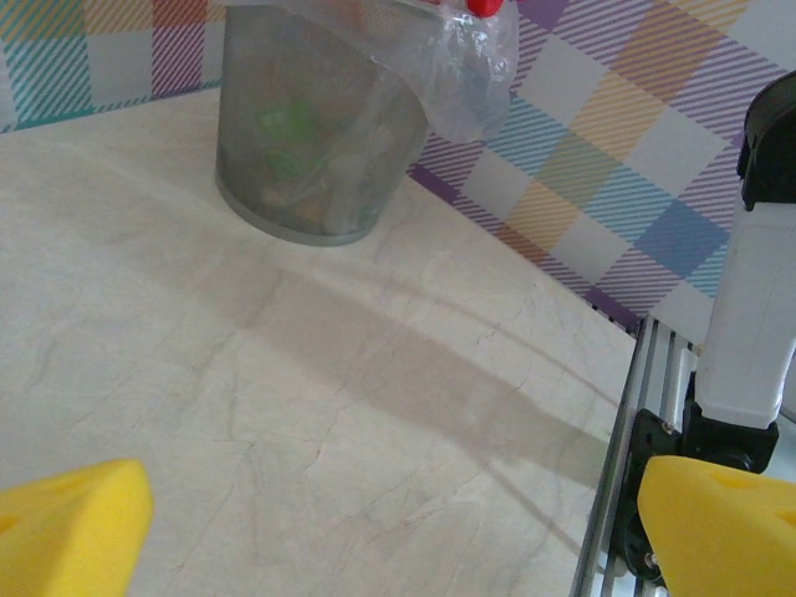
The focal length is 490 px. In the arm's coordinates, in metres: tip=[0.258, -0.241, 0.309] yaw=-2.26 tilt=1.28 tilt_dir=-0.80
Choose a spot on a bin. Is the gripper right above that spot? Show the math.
Bin: at (311, 137)
Spot straight below the gripper: below the picture
Error right in the picture ≈ -0.027 m
Error up in the picture ≈ 0.400 m
Picture right, in the arm's axes = (cos(yaw), sin(yaw)) = (cos(-2.26), sin(-2.26)) = (-0.636, -0.772)
Picture up, in the arm's axes = (-sin(yaw), cos(yaw)) = (0.772, -0.636)
Move = error right * picture right + error up * picture up = -0.027 * (-0.636, -0.772) + 0.400 * (0.772, -0.636) = (0.326, -0.234) m
Goal = tip + move = (0.258, -0.241) + (0.326, -0.234) = (0.584, -0.475) m
Distance to move = sqrt(0.326^2 + (-0.234)^2) = 0.401 m
Lined up (within 0.02 m)? 0.401 >= 0.02, so no
